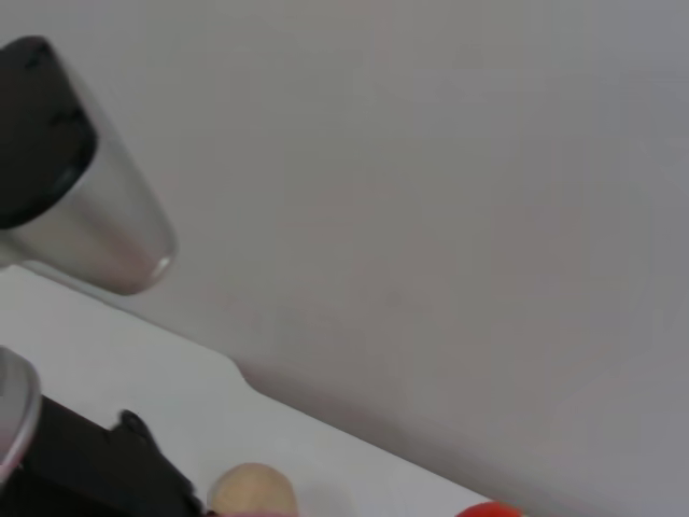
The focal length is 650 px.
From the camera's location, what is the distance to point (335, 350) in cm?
52.0

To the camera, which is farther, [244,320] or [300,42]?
[244,320]

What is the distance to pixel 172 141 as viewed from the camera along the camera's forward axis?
49.8cm

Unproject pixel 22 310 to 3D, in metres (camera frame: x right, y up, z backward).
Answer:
(-0.303, -0.047, -0.604)

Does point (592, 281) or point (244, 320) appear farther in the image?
point (244, 320)

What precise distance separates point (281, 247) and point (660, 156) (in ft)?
0.874

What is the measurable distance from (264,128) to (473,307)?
19.0 centimetres

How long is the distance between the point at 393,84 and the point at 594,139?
12.1 cm

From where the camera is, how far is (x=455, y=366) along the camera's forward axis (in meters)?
0.471

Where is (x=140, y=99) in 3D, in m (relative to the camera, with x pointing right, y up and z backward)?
(-0.158, 0.120, -0.492)

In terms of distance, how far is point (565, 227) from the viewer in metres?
0.389

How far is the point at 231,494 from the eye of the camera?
0.425 meters

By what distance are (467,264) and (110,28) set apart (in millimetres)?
306

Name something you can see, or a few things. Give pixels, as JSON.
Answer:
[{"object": "orange", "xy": [490, 508]}]

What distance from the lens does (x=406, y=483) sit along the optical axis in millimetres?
489

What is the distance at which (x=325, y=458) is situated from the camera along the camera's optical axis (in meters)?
0.503

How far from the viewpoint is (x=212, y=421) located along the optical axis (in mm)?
523
